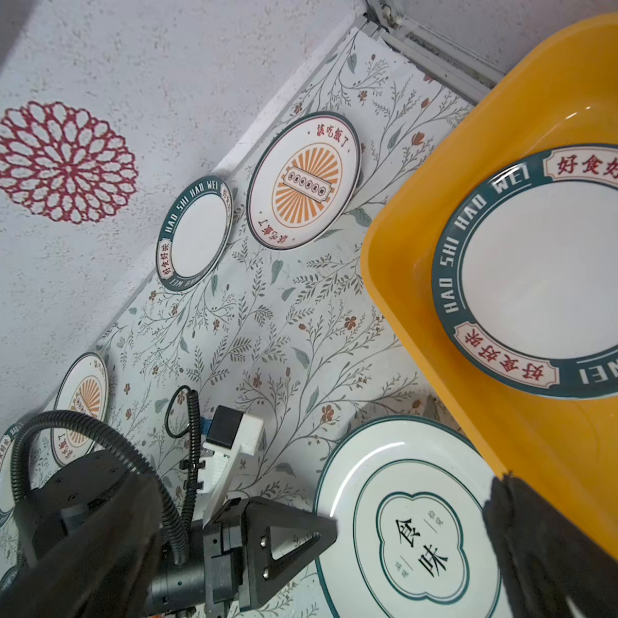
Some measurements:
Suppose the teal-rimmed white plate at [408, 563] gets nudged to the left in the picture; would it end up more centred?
yes

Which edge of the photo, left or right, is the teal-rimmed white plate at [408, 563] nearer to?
right

